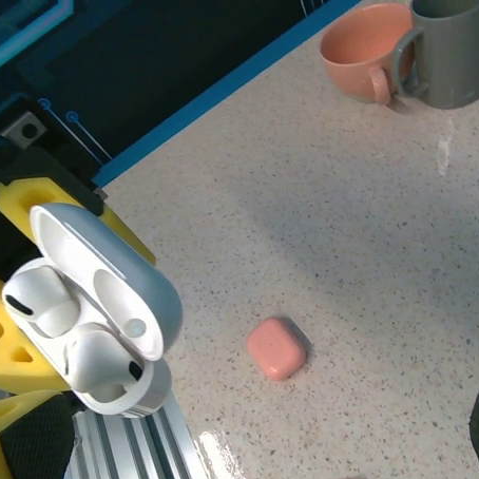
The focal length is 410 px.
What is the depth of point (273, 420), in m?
0.37
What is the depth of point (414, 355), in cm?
35.5
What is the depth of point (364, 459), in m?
0.33
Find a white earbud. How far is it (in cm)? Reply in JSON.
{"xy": [35, 295], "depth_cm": 11.4}
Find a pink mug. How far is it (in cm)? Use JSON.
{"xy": [359, 44], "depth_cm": 54.2}
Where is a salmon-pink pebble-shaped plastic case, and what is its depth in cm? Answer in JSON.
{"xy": [276, 350], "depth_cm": 38.3}
